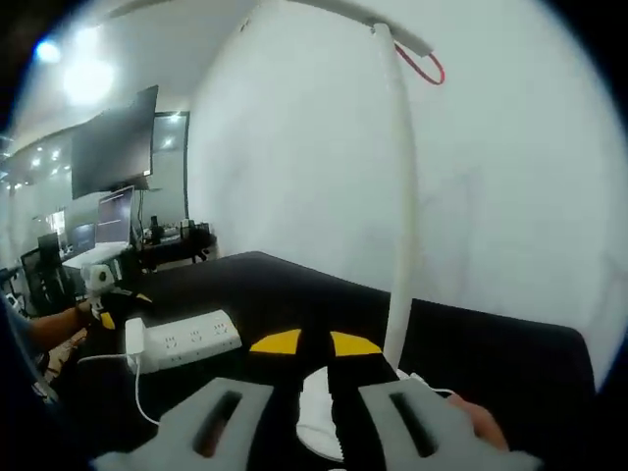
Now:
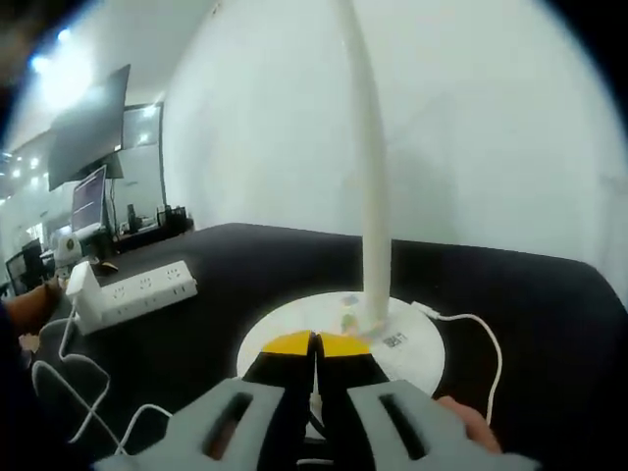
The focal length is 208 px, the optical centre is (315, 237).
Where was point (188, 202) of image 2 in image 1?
[212, 219]
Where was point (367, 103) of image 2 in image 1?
[411, 268]
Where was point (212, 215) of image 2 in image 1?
[235, 237]
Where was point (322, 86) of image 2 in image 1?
[355, 135]
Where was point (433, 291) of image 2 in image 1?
[434, 359]
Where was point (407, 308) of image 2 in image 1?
[411, 378]
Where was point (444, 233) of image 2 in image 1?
[455, 294]
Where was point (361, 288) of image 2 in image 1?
hidden
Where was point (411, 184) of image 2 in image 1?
[432, 250]
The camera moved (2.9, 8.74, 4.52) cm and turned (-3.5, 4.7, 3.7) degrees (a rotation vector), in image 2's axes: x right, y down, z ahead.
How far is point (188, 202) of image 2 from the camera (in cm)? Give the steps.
Match in image 1: (212, 219)
Lens distortion: too large to triangulate
Estimated depth ≈ 131.9 cm
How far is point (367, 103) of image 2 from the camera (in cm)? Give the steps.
Match in image 1: (411, 268)
Lens distortion: too large to triangulate
Estimated depth ≈ 9.9 cm
